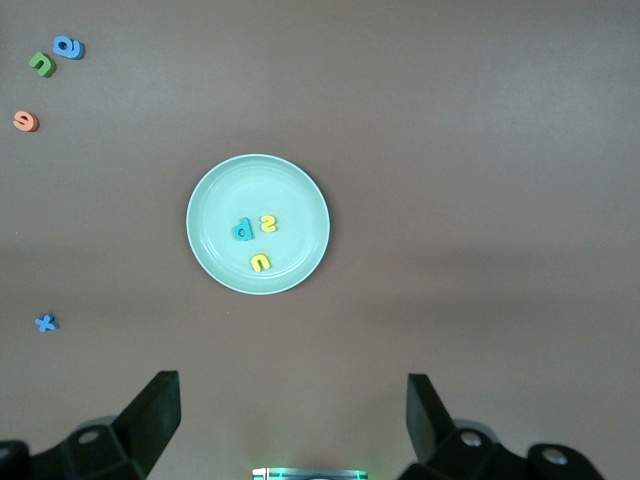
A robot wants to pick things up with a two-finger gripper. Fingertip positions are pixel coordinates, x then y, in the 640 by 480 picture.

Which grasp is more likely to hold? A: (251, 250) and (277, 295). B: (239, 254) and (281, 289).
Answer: A

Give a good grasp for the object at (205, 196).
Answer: [[255, 246], [265, 297]]

